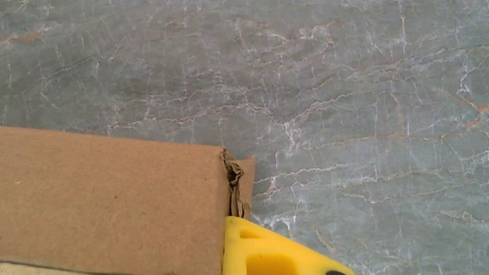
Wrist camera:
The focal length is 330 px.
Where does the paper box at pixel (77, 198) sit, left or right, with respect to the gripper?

Left.

